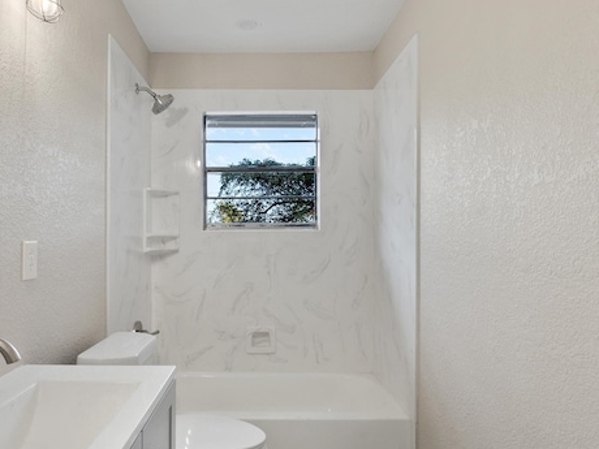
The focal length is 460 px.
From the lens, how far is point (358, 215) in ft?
10.1

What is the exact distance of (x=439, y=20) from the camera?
80.0 inches

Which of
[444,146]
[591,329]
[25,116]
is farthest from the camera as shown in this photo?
[444,146]

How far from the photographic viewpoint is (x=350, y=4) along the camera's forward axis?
2.50 meters

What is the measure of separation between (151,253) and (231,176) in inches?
29.6

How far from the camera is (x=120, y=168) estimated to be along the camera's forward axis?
88.5 inches

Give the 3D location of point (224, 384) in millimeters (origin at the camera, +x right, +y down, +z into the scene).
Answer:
(-478, 1017, 2860)

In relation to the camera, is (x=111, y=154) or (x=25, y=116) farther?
(x=111, y=154)

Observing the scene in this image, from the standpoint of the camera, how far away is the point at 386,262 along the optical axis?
9.12 feet

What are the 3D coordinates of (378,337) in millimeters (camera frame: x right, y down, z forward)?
(484, 710, 2915)

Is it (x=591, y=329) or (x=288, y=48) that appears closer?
(x=591, y=329)

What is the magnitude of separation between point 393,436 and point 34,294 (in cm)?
177

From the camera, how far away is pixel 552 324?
48.7 inches

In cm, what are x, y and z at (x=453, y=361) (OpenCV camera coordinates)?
(59, 53, 182)

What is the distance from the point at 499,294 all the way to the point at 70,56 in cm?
171

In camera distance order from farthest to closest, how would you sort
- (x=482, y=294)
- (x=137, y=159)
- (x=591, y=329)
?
(x=137, y=159)
(x=482, y=294)
(x=591, y=329)

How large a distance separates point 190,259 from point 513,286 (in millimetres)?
2070

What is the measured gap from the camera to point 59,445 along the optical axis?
107cm

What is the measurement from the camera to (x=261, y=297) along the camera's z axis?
9.87 feet

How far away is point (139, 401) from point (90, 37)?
1544 millimetres

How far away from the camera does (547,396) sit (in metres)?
1.25

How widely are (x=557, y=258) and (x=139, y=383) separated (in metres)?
1.11

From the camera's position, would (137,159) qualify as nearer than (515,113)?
No
